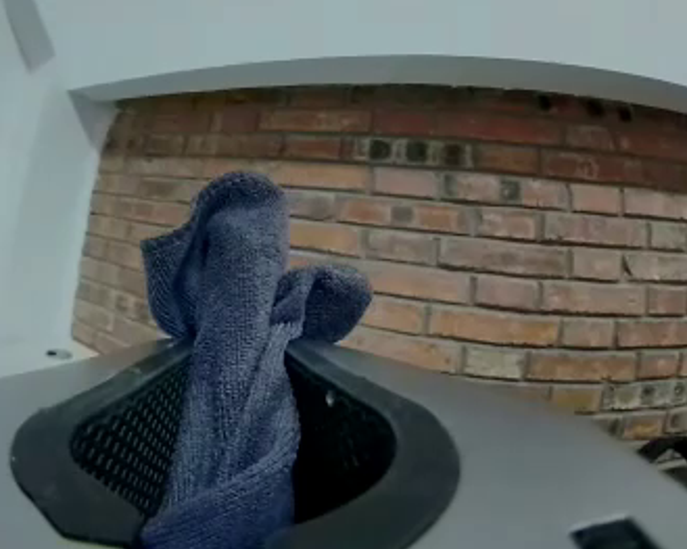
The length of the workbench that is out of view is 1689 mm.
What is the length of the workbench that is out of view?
The workbench is 1689 mm long.

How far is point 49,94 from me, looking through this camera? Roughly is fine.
~0.44 m

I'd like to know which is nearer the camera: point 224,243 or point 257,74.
Point 224,243

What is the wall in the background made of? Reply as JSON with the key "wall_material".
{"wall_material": "brick"}

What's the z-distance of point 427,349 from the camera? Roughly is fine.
~0.58 m

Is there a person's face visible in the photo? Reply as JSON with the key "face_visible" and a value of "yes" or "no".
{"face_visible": "no"}

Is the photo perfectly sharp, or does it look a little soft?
The photo looks a little soft, with fine details slightly blurred.

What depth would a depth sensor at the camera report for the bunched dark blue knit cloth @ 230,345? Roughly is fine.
~0.09 m

